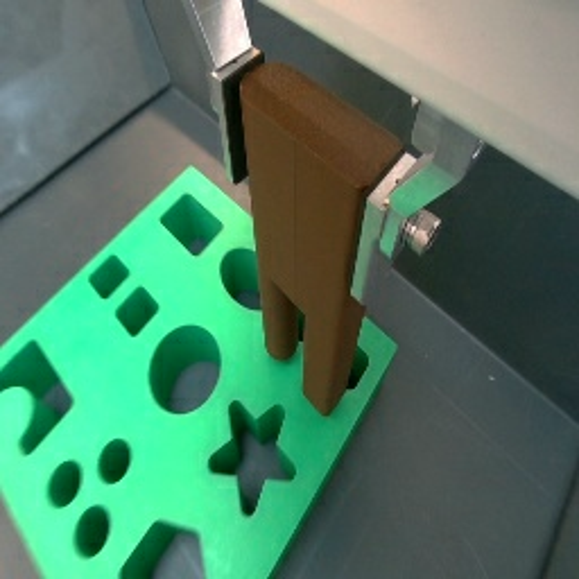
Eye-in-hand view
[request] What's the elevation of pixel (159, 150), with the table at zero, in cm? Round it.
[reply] 0
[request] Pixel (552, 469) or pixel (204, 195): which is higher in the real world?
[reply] pixel (204, 195)
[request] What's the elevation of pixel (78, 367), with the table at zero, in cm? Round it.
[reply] 5
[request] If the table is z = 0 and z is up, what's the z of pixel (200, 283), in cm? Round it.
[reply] 5
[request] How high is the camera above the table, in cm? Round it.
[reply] 29
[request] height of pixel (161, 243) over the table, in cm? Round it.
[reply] 5
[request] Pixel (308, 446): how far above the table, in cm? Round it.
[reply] 5
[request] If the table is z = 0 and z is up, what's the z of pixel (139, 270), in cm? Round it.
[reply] 5
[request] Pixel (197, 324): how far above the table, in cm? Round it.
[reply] 5
